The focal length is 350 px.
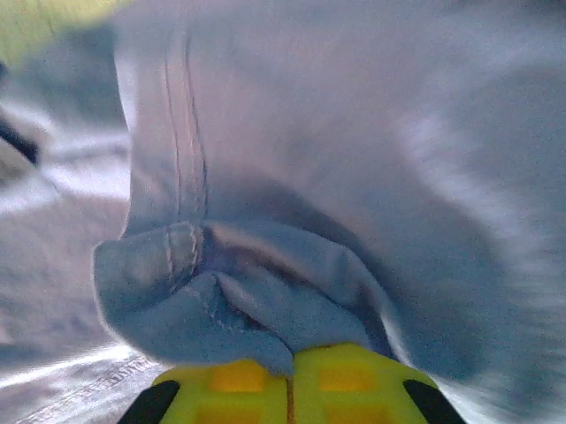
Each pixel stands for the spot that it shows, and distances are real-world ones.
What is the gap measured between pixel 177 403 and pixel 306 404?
0.071 feet

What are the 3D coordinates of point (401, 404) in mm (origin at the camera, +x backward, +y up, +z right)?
(-57, -31, 19)

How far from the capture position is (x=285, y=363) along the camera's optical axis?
7.0 centimetres

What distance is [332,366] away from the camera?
71 millimetres

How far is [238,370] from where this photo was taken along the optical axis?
2.74 inches

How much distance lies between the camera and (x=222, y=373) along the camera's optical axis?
0.226ft

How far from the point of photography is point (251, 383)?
6.5cm

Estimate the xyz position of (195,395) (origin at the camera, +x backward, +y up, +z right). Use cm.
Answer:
(-6.0, -3.2, -1.5)

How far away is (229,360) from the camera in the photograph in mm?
72

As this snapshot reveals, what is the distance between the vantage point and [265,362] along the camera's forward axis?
71mm

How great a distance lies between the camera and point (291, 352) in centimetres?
7.5

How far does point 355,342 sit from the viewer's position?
79 mm

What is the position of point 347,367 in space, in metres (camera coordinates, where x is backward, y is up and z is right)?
(-0.071, -0.031, 0.013)
